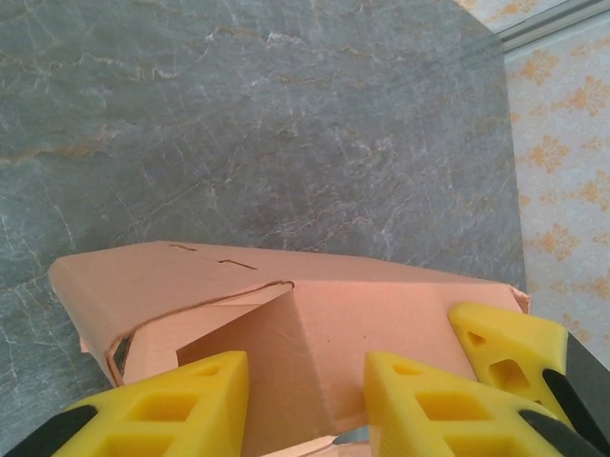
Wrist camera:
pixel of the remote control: no remote control in view
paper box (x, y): (382,305)
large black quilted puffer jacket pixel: not in view
